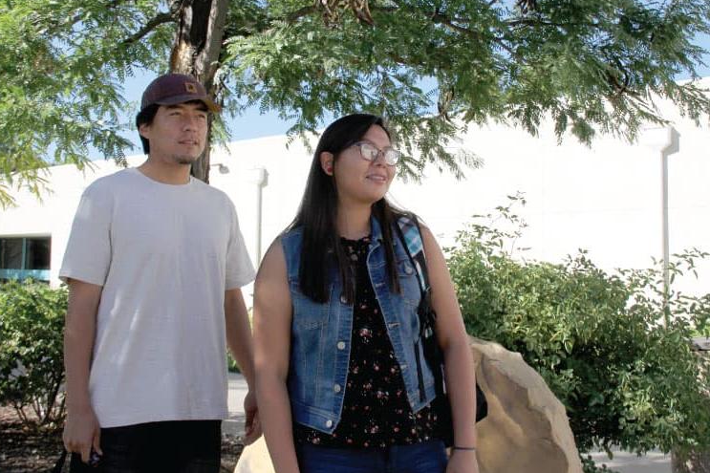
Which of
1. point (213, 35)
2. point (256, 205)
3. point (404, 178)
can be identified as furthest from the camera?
point (256, 205)

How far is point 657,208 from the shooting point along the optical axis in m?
15.4

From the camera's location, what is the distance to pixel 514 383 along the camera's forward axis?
3.87 metres

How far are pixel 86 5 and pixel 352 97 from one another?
6.27 feet

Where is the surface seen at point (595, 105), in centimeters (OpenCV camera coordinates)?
(150, -82, 506)

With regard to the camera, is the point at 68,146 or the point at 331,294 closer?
the point at 331,294

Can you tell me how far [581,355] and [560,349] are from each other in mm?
198

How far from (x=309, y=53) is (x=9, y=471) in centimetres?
357

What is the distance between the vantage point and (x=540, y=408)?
381 centimetres

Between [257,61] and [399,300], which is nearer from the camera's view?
[399,300]

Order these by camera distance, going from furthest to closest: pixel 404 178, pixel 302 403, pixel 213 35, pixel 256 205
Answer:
pixel 256 205, pixel 404 178, pixel 213 35, pixel 302 403

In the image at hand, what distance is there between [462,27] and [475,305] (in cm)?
182

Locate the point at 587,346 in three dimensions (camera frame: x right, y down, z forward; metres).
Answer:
(1.38, 0.65, 4.87)

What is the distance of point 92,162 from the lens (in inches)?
218

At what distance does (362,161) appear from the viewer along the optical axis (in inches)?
92.0

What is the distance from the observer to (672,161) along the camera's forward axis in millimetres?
15439

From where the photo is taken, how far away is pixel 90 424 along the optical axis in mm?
2451

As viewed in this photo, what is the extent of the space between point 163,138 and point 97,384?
32.2 inches

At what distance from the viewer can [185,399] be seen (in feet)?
8.43

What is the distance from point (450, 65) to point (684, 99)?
1503 millimetres

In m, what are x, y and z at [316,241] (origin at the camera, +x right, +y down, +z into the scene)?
(-0.11, 0.01, 2.31)

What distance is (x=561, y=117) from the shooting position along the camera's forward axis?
5994 millimetres

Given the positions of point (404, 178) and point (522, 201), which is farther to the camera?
point (404, 178)
